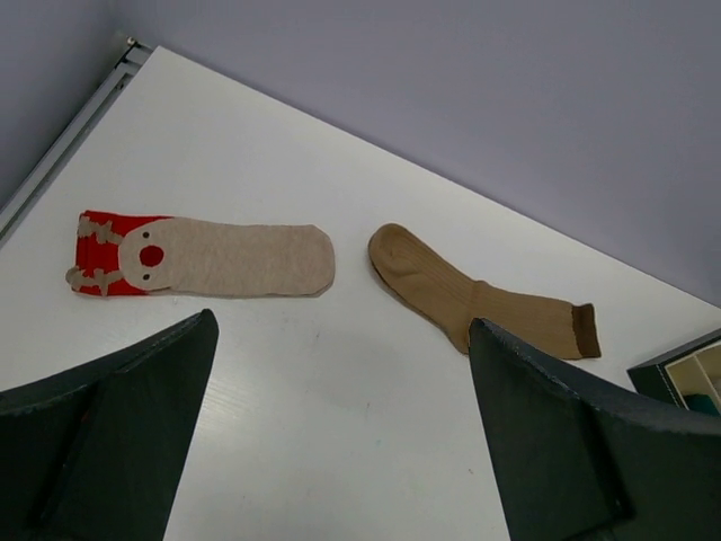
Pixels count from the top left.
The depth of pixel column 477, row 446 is 46.1cm.
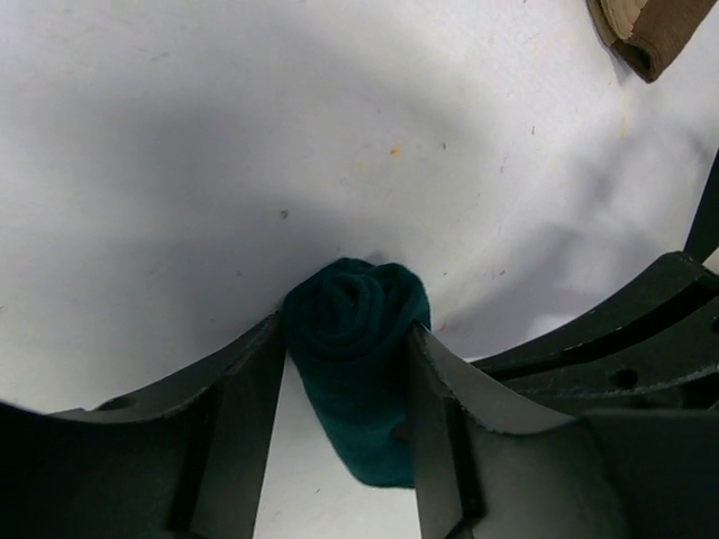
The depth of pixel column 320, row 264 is 15.1cm.
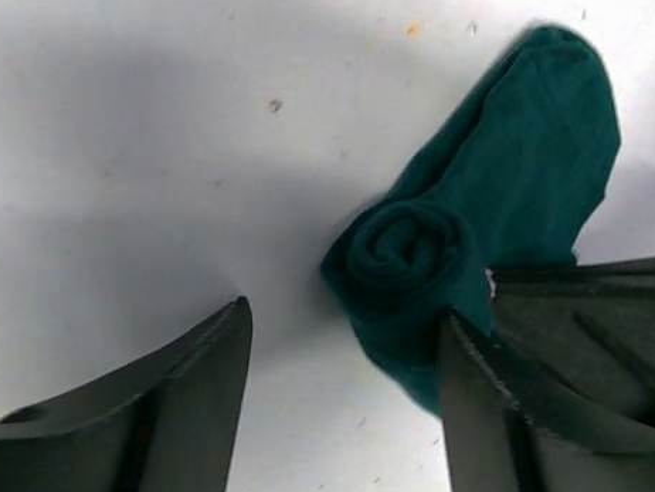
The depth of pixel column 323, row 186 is 15.1cm.
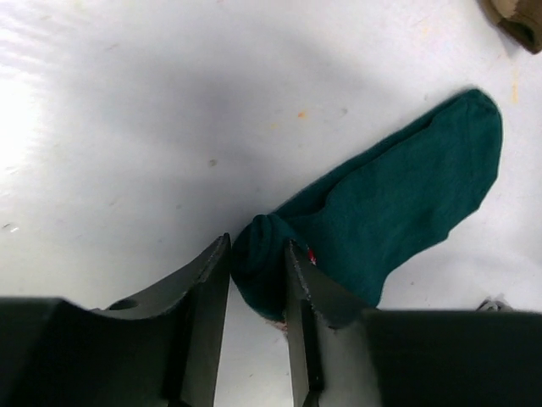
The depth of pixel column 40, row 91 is 10.2cm.
